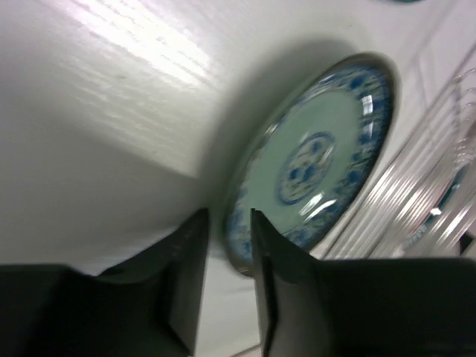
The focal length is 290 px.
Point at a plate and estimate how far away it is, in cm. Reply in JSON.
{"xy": [311, 161], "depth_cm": 17.9}
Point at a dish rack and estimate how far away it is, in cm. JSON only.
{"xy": [399, 202], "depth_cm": 42.2}
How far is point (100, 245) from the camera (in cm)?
11.6
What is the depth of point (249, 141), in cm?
14.2
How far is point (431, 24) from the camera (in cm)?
20.2
